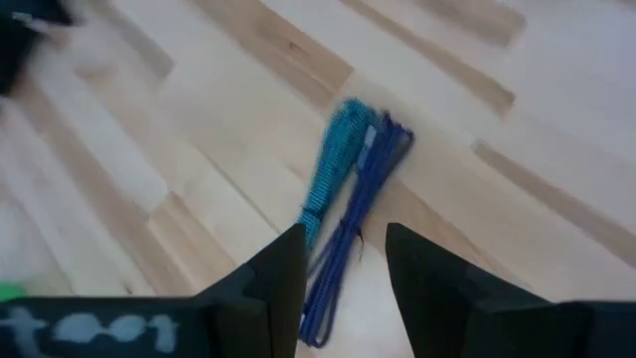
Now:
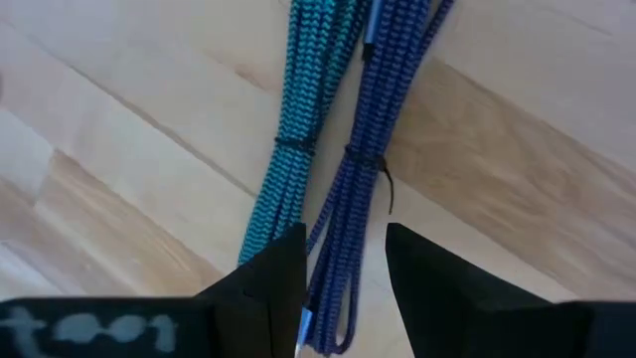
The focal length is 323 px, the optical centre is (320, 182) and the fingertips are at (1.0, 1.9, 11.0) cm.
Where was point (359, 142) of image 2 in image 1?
[346, 217]
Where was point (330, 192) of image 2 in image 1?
[328, 243]
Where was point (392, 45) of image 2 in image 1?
[372, 167]
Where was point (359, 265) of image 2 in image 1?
[338, 292]
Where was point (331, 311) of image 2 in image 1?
[316, 318]
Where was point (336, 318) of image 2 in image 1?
[318, 325]
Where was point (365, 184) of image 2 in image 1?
[346, 241]
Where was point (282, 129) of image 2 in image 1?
[307, 204]
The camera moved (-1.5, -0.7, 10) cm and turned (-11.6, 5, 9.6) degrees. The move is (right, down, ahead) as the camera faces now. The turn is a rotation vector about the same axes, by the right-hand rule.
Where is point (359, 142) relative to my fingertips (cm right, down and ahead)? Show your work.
In image 1: (346, 217)
Lens distortion: small
Without the rotation = (346, 217) rotated by (11.6, -5, -9.6) degrees = (318, 149)
Shift in x = 318 - 359 = -41 px
Pixels from centre = 318 - 320 = -2 px
Depth = (focal length × move right - pixels from centre × move ahead) / shift = (323 × (-1.5) - (-2) × 10) / (-41) = (-484.5 - (-20)) / (-41) = -464.5 / (-41) = 11.3 cm
Right of the camera = (x - centre x) × depth / focal length = (359 - 320) × 11.3 / 323 = 1.4 cm
Down from the camera = (y - centre y) × depth / focal length = (142 - 182) × 11.3 / 323 = -1.4 cm
Offset = (right, down, depth) - fingertips = (1.4, -1.4, 11.3) - (1.0, 1.9, 11.0) = (0.4, -3.3, 0.3) cm
Between the fingers? no
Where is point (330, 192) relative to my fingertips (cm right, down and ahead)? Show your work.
In image 1: (328, 243)
Lens distortion: small
Without the rotation = (328, 243) rotated by (11.6, -5, -9.6) degrees = (304, 177)
Shift in x = 304 - 330 = -26 px
Pixels from centre = 304 - 320 = -16 px
Depth = (focal length × move right - pixels from centre × move ahead) / shift = (323 × (-1.5) - (-16) × 10) / (-26) = (-484.5 - (-160)) / (-26) = -324.5 / (-26) = 12.5 cm
Right of the camera = (x - centre x) × depth / focal length = (330 - 320) × 12.5 / 323 = 0.4 cm
Down from the camera = (y - centre y) × depth / focal length = (192 - 182) × 12.5 / 323 = 0.4 cm
Offset = (right, down, depth) - fingertips = (0.4, 0.4, 12.5) - (1.0, 1.9, 11.0) = (-0.6, -1.5, 1.5) cm
Between the fingers? no
